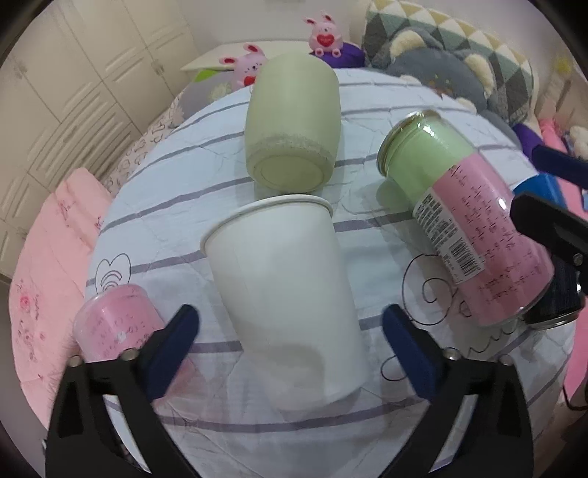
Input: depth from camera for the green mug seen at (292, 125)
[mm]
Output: Depth: 123 mm.
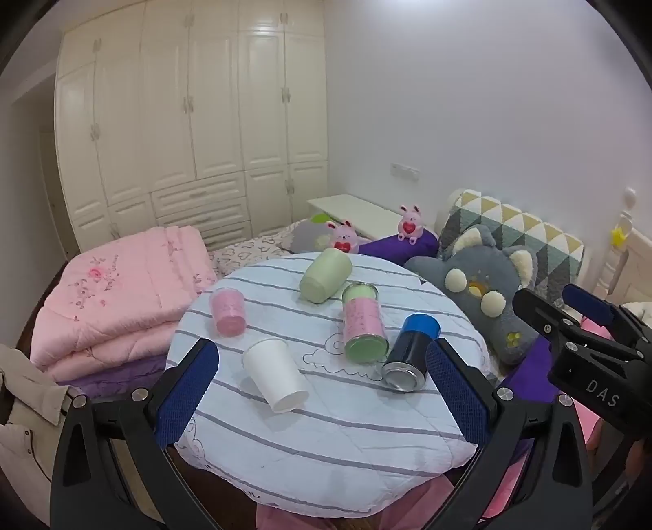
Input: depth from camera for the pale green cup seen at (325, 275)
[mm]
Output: Depth: 477 mm.
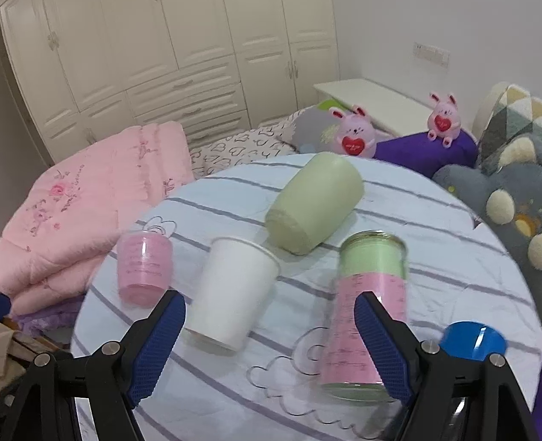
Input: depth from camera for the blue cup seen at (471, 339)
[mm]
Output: Depth: 133 mm.
